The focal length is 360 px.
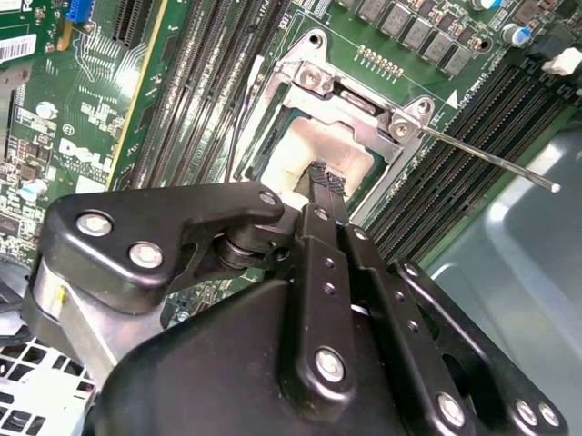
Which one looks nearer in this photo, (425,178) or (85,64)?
(85,64)

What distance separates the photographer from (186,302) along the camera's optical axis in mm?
224

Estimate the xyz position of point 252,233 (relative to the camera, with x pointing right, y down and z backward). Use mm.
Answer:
(-11, 5, -107)

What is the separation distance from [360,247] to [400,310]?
33 mm

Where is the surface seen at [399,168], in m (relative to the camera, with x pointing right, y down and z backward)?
(0.053, -0.023, -0.173)

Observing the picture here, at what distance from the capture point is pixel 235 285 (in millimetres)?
219

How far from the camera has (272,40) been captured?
0.145 metres

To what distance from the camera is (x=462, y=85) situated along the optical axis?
0.155 meters

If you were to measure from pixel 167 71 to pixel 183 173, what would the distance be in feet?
0.158

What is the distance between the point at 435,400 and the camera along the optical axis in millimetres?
65

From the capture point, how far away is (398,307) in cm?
8.8

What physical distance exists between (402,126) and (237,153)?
0.076 meters

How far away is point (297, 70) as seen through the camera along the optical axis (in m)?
0.150

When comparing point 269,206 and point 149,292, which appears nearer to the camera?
point 149,292

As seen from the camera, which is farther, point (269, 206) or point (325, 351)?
point (269, 206)

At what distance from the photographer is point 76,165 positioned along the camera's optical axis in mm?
177

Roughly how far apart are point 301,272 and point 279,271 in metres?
0.025
